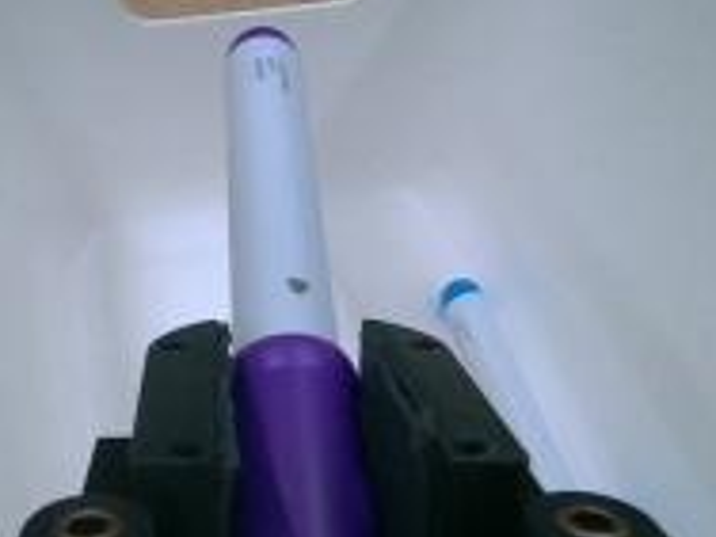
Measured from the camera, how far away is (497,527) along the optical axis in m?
0.077

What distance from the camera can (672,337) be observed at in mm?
240

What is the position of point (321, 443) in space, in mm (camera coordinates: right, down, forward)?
(-4, 20, 93)

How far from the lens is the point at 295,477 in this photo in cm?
8.9

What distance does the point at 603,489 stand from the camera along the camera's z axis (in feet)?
0.861

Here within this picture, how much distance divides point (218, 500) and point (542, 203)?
0.755ft

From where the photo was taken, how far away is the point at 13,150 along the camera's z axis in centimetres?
25.0

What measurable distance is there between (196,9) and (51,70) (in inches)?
6.79

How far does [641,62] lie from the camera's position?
236 mm

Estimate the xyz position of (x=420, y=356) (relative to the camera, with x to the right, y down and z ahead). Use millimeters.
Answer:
(7, 10, 96)

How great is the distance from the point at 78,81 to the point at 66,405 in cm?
10.7

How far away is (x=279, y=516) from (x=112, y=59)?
21.8 cm

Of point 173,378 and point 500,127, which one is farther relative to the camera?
point 500,127

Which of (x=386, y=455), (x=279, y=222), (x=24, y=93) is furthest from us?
(x=24, y=93)

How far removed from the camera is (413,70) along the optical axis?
0.303 meters

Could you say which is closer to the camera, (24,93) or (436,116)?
(24,93)

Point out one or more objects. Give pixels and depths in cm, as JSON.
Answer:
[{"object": "purple-capped marker", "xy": [279, 199], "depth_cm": 14.8}]

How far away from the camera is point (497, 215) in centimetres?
31.0
